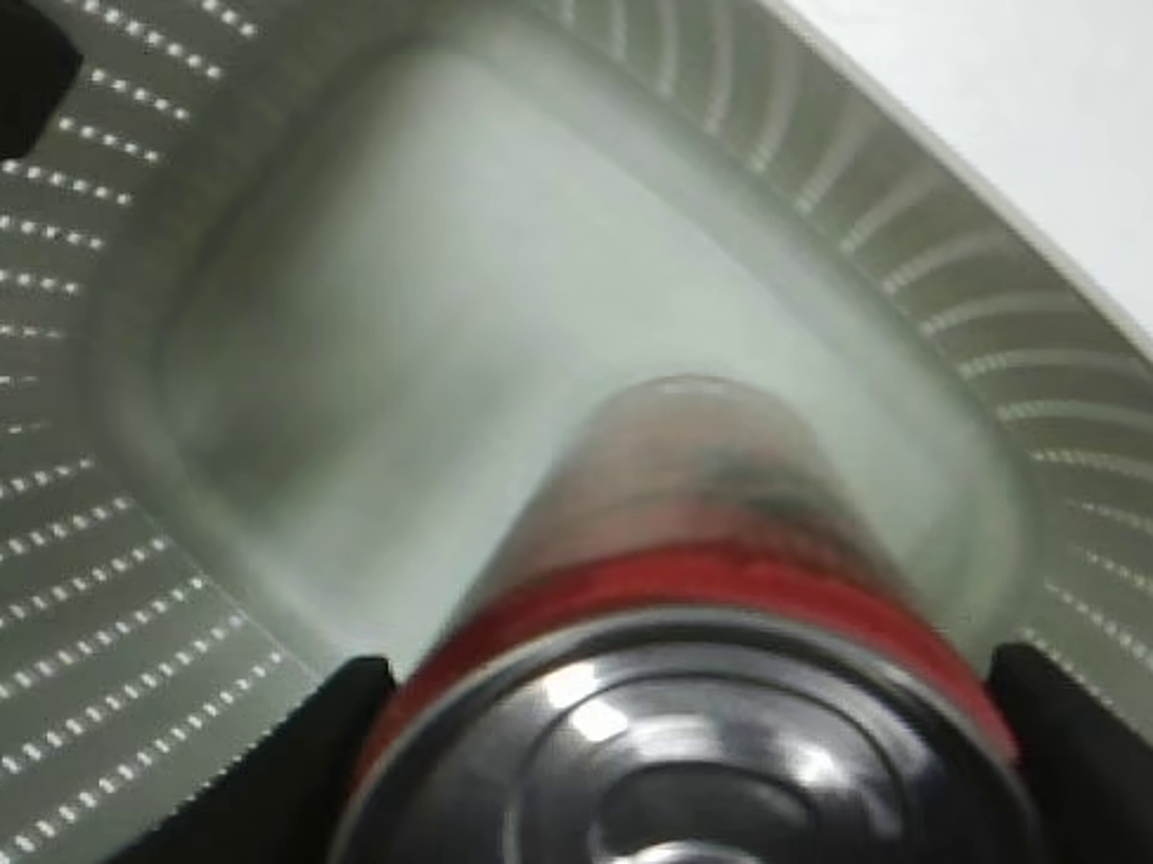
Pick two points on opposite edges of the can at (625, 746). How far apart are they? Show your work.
True size ≈ 4.9 cm
Edge pixels: (368, 746), (1014, 746)
Size in pixels = 1014 - 368 = 646 px
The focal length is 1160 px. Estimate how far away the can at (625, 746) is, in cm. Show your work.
Distance = focal length × true size / size in pixels = 1160 × 4.9 / 646 = 8.8 cm
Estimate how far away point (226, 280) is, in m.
0.304
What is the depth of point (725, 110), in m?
0.283
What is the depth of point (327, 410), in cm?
30.8
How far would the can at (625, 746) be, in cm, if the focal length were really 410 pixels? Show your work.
Distance = focal length × true size / size in pixels = 410 × 4.9 / 646 = 3.1 cm
